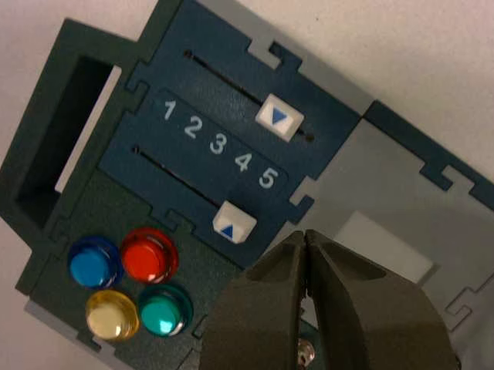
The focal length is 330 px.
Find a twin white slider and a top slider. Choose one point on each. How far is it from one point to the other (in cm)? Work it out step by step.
Twin white slider: at (227, 223), depth: about 15.3 cm
Top slider: at (279, 117), depth: about 14.1 cm
Offset across the image: about 5.3 cm
Depth offset = 15.3 - 14.1 = 1.2 cm
Total distance = sqrt(offset across the image^2 + depth offset^2) = sqrt(5.3^2 + 1.2^2) = 5.4 cm
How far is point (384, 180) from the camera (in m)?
0.155
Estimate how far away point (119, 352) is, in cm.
19.6
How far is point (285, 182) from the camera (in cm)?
16.0
